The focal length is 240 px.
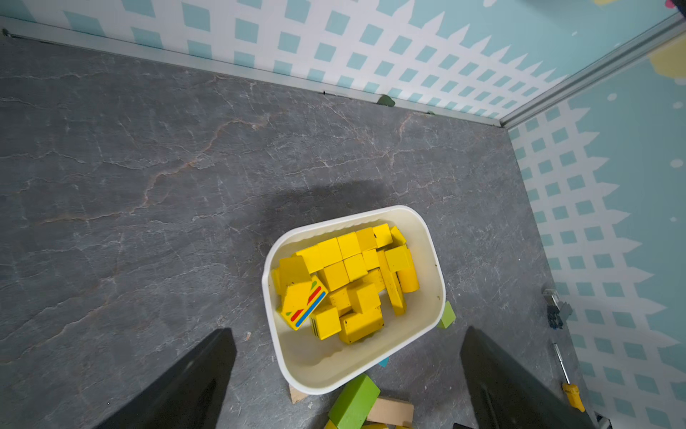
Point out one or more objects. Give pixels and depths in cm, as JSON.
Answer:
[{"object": "bin", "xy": [333, 386], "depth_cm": 24.6}]

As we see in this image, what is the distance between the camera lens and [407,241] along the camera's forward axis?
38.4cm

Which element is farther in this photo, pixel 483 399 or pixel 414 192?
pixel 414 192

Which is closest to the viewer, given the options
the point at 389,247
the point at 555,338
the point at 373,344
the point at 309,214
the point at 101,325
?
the point at 101,325

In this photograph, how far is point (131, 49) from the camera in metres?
0.310

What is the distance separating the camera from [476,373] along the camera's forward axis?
8.6cm

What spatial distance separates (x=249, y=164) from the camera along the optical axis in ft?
1.083

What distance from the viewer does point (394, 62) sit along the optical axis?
0.438m

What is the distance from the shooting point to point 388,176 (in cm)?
43.8

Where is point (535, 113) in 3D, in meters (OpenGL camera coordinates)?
(0.516, 0.241, -0.653)

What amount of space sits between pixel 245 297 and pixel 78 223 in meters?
0.177

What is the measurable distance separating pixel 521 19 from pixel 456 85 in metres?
0.147

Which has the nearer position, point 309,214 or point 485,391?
point 485,391

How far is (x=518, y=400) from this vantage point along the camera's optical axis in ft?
0.217

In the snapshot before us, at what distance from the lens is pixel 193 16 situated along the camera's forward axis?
0.306 metres

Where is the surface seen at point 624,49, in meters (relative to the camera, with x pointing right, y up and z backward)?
(0.575, 0.306, -0.492)

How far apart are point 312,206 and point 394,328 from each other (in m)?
0.198

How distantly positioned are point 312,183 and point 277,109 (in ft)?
0.395
